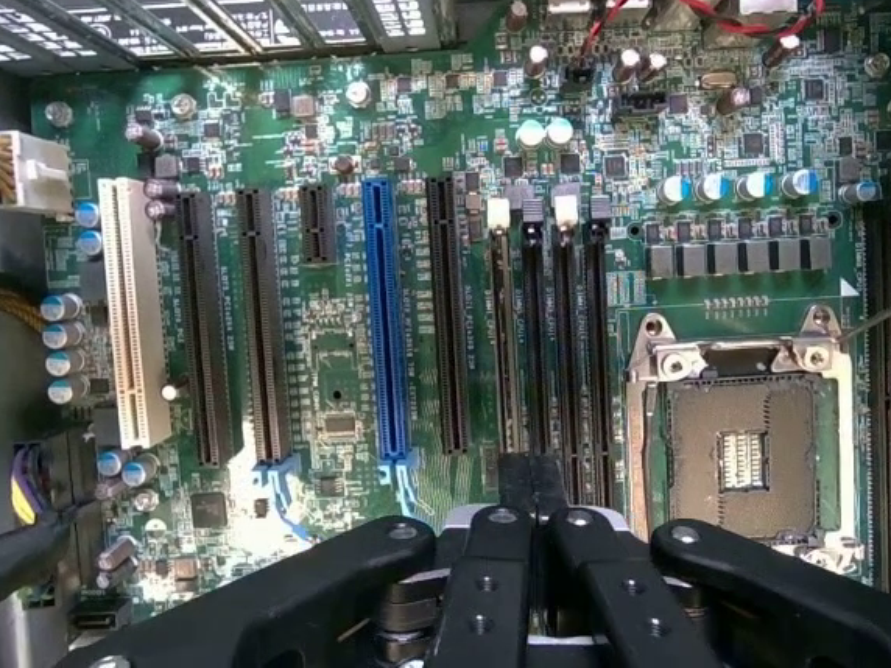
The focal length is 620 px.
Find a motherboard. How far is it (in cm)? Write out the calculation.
Pixel: (374, 274)
Endpoints: (77, 317), (868, 276)
Size in pixels = √((868 − 77)² + (317 − 276)²) = 792 px
Actual size ≈ 26.9 cm
Depth = focal length × actual size / size in pixels = 620 × 26.9 / 792 = 21.1 cm
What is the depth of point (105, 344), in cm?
20.9
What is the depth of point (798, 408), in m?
0.206
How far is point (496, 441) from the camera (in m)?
0.209
